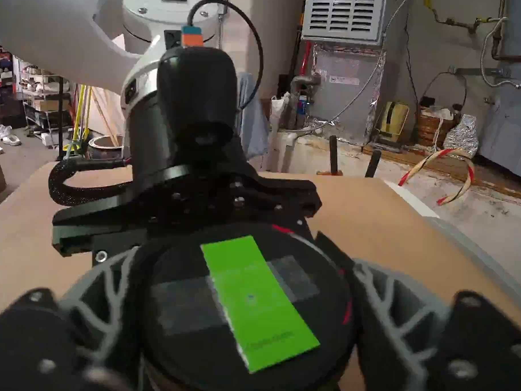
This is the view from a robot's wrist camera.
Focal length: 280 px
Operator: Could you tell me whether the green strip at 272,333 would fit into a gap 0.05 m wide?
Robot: yes
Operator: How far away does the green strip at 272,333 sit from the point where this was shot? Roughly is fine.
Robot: Looks like 0.08 m.
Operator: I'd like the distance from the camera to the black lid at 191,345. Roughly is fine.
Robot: It's roughly 0.07 m from the lens.
